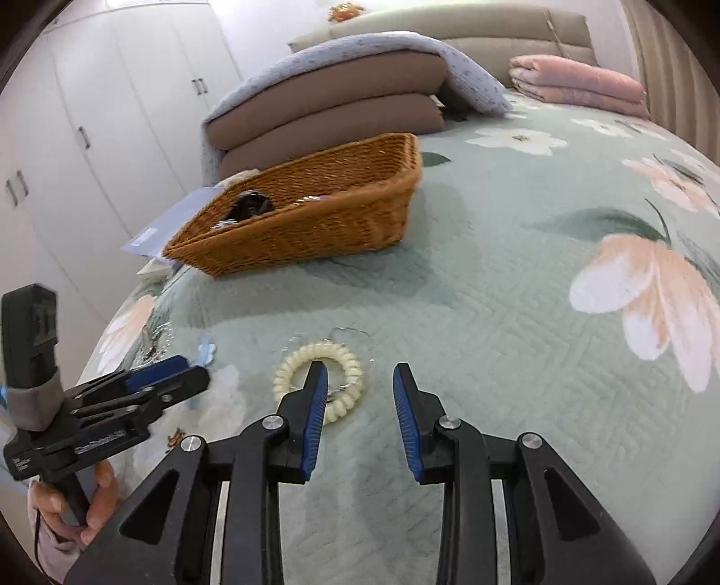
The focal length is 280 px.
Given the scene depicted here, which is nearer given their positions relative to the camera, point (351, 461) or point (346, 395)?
point (351, 461)

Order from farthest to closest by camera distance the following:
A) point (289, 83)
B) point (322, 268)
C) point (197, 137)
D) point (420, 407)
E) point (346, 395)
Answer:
point (197, 137), point (289, 83), point (322, 268), point (346, 395), point (420, 407)

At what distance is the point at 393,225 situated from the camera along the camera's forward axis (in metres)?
0.21

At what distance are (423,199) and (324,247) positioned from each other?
12.6 cm

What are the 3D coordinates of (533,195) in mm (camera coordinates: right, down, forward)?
(181, -108, 230)

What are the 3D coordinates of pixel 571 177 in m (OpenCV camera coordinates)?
(0.260, -0.149, 0.239)

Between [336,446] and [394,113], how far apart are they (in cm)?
61.3

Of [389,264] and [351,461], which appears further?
[389,264]

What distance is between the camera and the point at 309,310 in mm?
206

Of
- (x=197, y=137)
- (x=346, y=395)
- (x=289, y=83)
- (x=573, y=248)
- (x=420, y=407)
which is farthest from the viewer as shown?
(x=197, y=137)

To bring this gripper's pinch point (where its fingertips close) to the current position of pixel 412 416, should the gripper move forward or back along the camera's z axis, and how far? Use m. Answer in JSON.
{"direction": "back", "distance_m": 0.045}

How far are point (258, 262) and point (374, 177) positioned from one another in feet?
0.58

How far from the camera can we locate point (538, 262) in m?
0.17

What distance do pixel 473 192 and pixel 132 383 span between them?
1.193ft

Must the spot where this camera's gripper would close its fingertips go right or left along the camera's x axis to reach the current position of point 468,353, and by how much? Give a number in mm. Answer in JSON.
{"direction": "right", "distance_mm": 59}

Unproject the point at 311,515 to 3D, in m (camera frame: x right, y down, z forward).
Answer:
(-0.023, 0.103, 0.102)

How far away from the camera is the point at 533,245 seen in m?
0.18

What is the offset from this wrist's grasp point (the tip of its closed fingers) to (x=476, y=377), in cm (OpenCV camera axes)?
(6.0, 0.3, 0.1)

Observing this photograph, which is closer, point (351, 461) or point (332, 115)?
point (351, 461)

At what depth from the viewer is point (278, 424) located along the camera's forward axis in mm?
74

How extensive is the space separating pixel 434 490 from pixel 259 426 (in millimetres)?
81

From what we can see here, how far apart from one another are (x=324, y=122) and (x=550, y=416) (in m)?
0.66

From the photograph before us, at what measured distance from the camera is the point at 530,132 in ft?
1.29

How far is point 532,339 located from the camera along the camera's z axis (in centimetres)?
13.2

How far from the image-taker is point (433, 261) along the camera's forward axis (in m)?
0.20

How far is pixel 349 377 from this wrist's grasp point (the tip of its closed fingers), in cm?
2.2

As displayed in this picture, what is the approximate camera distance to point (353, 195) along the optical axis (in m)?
0.18
